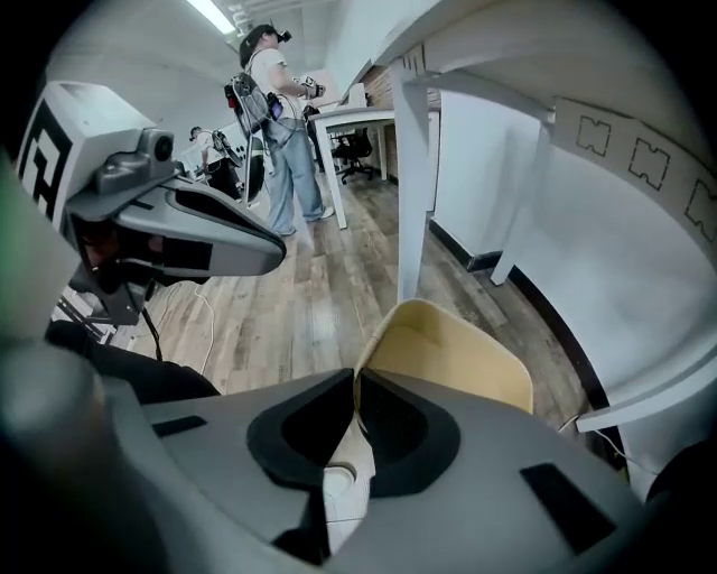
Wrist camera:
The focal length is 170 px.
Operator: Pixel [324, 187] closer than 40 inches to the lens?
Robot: no
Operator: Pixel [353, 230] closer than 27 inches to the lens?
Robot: no
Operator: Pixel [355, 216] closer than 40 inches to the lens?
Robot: no
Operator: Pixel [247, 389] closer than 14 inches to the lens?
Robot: no
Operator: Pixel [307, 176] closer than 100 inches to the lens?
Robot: yes
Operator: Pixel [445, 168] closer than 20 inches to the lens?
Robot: no
